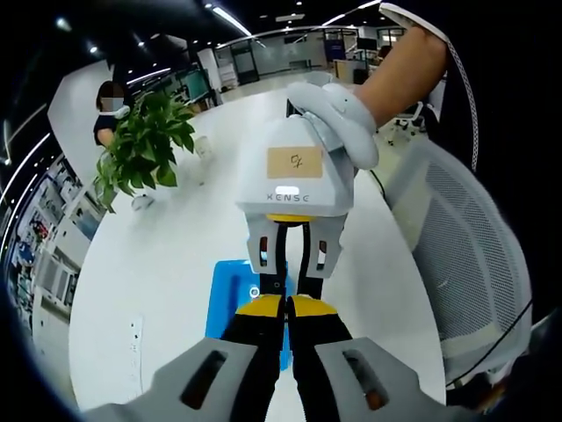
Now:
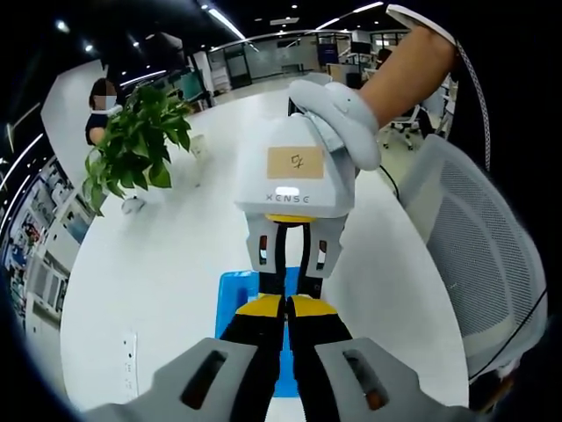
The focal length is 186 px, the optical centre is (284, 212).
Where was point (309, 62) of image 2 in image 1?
[317, 58]
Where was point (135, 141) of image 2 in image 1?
[143, 146]
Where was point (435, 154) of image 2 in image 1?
[419, 155]
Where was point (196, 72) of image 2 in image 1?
[201, 71]
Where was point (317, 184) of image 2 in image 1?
moved
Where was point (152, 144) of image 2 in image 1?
[159, 147]
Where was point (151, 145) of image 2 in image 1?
[158, 148]
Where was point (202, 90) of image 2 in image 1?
[208, 90]
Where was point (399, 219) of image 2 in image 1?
[384, 218]
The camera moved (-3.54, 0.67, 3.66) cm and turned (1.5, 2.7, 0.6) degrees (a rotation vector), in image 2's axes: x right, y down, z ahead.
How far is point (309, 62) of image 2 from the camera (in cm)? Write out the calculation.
Same point in image 1: (317, 58)
Lens distortion: too large to triangulate
Depth ≈ 462.9 cm
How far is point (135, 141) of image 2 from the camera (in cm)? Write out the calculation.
Same point in image 1: (143, 146)
Lens distortion: too large to triangulate
Depth ≈ 28.0 cm
